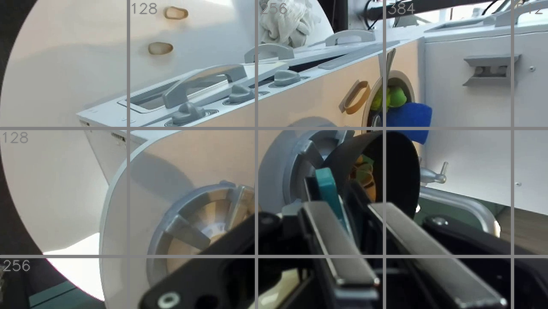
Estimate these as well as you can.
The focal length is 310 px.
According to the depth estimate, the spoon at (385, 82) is 19 in from the camera.
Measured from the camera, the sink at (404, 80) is 21 in away.
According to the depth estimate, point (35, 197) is 23 in from the camera.
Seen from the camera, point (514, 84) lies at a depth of 19 in.
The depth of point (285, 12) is 33 in.
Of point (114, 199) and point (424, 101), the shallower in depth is point (114, 199).
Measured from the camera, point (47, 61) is 22 in away.
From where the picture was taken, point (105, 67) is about 25 in away.
